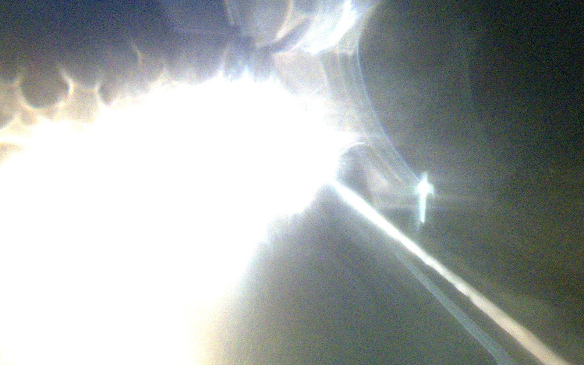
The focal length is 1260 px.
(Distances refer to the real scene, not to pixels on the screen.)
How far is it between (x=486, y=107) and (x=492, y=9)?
10.5 feet

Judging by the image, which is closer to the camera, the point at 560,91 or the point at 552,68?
the point at 560,91

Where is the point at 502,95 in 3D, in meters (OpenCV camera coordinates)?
(6.38, -2.62, 38.08)

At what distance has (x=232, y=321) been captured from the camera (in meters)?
10.6

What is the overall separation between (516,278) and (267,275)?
9.16ft

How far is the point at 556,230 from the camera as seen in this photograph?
18.6 metres

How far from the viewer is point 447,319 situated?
37.2 ft

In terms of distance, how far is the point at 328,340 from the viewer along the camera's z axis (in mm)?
9746

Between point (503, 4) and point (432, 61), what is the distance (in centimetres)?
1736

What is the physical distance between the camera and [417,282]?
13869mm

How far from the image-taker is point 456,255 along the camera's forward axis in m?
16.4

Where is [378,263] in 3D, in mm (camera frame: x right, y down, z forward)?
(1097, 1026, 15987)

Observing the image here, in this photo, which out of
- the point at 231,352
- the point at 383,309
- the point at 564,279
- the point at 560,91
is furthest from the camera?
the point at 560,91

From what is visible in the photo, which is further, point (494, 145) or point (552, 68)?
point (494, 145)

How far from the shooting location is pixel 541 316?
10437 mm

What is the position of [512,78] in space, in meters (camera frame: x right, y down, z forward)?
(6.25, -2.94, 35.70)

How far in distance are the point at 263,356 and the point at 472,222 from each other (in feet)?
52.1

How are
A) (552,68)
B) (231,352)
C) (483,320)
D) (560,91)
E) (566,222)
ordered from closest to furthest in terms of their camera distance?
(231,352)
(483,320)
(566,222)
(560,91)
(552,68)

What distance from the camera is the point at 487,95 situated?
1639 inches

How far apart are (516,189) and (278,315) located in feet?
57.3

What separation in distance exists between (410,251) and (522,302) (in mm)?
6457

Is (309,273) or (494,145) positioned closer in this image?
(309,273)

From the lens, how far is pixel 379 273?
14903mm
